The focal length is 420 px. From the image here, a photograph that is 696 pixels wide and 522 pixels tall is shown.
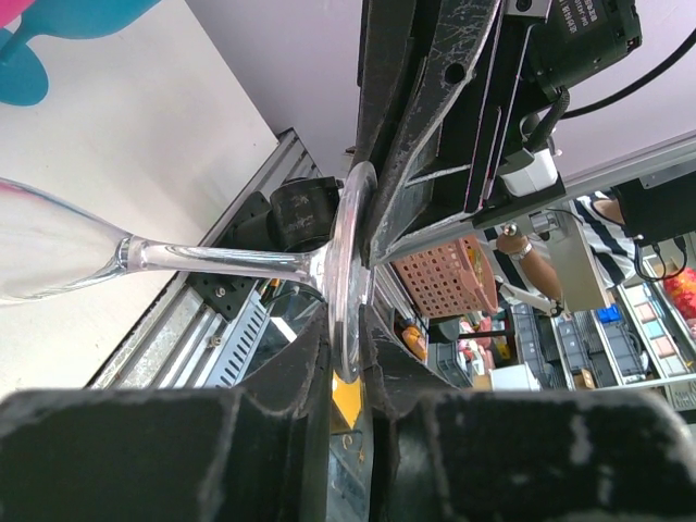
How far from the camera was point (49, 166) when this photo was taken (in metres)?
0.356

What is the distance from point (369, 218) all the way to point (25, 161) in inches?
13.38

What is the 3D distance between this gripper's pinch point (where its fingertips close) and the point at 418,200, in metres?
0.063

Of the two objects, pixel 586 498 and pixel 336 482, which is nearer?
pixel 586 498

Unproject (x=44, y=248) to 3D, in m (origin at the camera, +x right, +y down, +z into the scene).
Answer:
(-0.103, -0.004, 0.140)

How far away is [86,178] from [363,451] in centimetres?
51.0

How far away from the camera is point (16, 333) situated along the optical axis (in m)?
0.298

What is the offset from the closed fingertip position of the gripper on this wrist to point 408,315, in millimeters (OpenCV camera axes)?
(132, 105, 816)

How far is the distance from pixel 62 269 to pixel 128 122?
1.203 feet

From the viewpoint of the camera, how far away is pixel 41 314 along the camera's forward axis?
31.6cm

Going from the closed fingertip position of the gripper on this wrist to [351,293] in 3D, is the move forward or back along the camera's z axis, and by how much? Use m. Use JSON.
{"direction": "back", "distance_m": 0.019}

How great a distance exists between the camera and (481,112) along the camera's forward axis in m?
0.181

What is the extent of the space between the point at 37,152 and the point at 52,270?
0.924 ft

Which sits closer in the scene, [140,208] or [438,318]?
[140,208]

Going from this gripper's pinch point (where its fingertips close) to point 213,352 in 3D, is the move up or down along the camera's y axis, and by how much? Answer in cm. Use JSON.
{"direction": "down", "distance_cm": 7.8}

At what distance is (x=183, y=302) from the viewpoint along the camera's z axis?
1.422 ft

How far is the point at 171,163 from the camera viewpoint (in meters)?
0.482

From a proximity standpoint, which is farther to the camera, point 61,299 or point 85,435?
point 61,299

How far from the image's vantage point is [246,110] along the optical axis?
2.149ft

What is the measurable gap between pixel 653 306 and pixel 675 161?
4152 millimetres

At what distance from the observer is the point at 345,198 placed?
0.147 m

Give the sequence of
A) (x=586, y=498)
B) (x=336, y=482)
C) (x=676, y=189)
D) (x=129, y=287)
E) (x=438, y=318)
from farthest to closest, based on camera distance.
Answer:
(x=438, y=318) > (x=676, y=189) > (x=336, y=482) > (x=129, y=287) > (x=586, y=498)

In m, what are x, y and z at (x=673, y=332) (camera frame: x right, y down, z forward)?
(2.907, 0.636, 3.772)

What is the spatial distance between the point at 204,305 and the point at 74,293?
0.449 ft

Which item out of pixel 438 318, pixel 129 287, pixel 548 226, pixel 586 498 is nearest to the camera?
pixel 586 498

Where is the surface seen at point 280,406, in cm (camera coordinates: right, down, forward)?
(-1.1, 2.3, 6.6)

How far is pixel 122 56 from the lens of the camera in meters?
0.468
